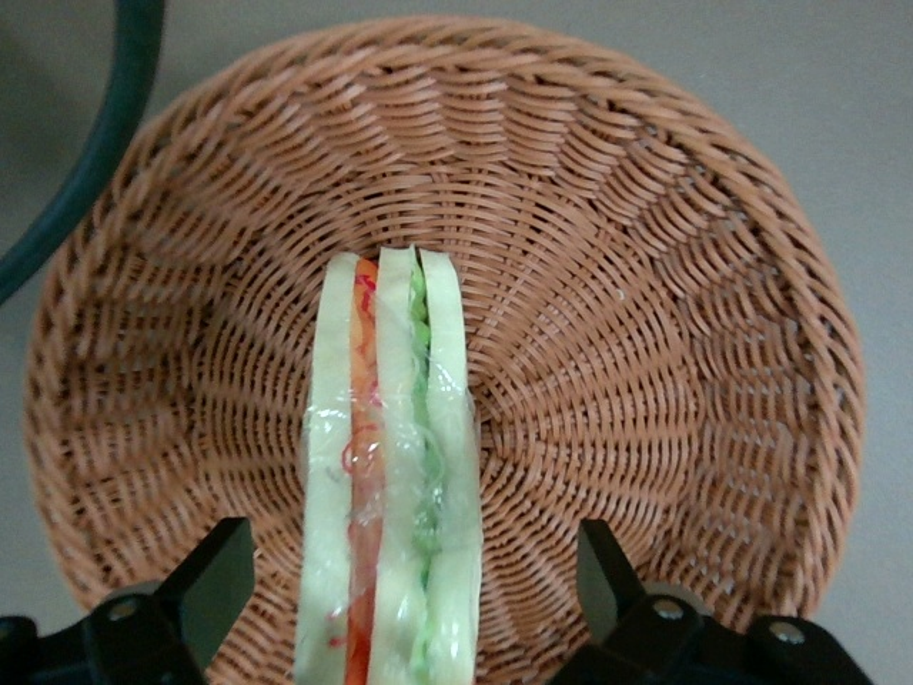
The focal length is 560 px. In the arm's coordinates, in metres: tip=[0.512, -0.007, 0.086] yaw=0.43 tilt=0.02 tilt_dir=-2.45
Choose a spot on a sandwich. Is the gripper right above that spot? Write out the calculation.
Sandwich: at (385, 471)
Where the gripper would land: (419, 527)
Error right in the picture ≈ -0.009 m
Error up in the picture ≈ 0.018 m
Picture right, in the arm's axes = (cos(yaw), sin(yaw)) = (cos(0.43), sin(0.43)) = (0.909, 0.417)
Picture up, in the arm's axes = (-sin(yaw), cos(yaw)) = (-0.417, 0.909)
Move = error right × picture right + error up × picture up = -0.009 × (0.909, 0.417) + 0.018 × (-0.417, 0.909) = (-0.016, 0.013) m
Goal = tip + move = (0.512, -0.007) + (-0.016, 0.013) = (0.496, 0.006) m
Distance to move = √((-0.016)² + 0.013²) = 0.021 m
Lined up (within 0.02 m)? 0.021 ≥ 0.02, so no
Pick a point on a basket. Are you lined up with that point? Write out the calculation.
Basket: at (642, 286)
Where the gripper would land: (419, 527)
Error right in the picture ≈ 0.084 m
Error up in the picture ≈ 0.066 m
Picture right, in the arm's axes = (cos(yaw), sin(yaw)) = (cos(0.43), sin(0.43)) = (0.909, 0.417)
Picture up, in the arm's axes = (-sin(yaw), cos(yaw)) = (-0.417, 0.909)
Move = error right × picture right + error up × picture up = 0.084 × (0.909, 0.417) + 0.066 × (-0.417, 0.909) = (0.049, 0.095) m
Goal = tip + move = (0.512, -0.007) + (0.049, 0.095) = (0.561, 0.088) m
Distance to move = √(0.049² + 0.095²) = 0.107 m
Lined up (within 0.02 m)? 0.107 ≥ 0.02, so no
